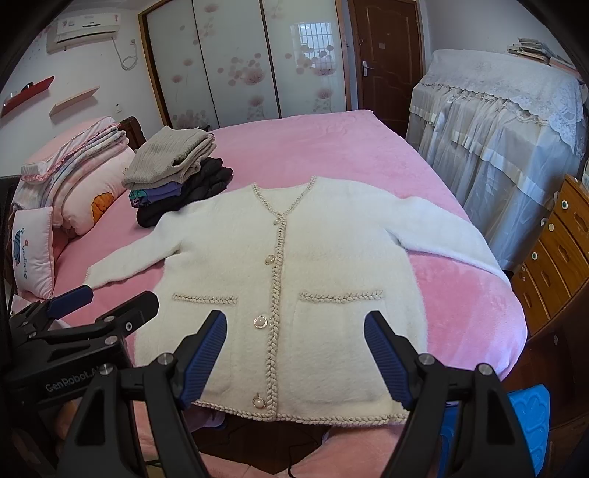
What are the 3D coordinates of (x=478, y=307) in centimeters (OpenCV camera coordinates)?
(34.1, 10.1, 30.6)

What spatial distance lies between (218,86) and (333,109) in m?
1.260

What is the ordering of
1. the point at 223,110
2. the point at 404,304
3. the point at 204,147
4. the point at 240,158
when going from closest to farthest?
1. the point at 404,304
2. the point at 204,147
3. the point at 240,158
4. the point at 223,110

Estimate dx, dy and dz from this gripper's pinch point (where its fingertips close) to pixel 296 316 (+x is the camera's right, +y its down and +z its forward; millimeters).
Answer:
(2, 67, 229)

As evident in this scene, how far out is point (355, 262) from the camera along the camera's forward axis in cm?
42.3

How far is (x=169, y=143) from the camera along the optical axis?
620mm

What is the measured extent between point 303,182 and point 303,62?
1.897 meters

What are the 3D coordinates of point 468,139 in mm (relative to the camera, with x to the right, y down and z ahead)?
(939, -619, 828)

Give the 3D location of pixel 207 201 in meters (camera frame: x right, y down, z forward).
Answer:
(-0.269, -0.162, 0.648)

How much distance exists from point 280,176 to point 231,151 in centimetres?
50.5

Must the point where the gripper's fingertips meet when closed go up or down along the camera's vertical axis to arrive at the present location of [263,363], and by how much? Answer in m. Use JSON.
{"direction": "down", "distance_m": 0.133}

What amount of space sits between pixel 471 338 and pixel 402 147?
0.794m

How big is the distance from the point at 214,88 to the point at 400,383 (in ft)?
8.816

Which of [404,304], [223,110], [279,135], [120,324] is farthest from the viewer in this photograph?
[223,110]

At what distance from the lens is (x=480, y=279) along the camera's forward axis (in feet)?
1.112

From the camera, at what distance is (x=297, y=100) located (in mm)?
1923

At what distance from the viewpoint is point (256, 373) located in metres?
0.311

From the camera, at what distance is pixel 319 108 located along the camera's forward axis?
1972mm

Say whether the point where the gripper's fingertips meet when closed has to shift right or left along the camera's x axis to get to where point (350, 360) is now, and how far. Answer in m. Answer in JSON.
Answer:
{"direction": "right", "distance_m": 0.082}

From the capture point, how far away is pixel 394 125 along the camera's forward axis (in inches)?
98.59

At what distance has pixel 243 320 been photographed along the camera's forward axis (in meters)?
0.364

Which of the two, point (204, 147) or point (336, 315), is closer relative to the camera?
point (336, 315)

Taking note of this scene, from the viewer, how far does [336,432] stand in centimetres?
27.0

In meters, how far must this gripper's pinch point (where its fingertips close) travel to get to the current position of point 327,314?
0.238

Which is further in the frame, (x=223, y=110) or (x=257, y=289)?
(x=223, y=110)

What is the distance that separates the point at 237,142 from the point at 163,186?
0.723m

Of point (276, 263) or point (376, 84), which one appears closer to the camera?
point (276, 263)
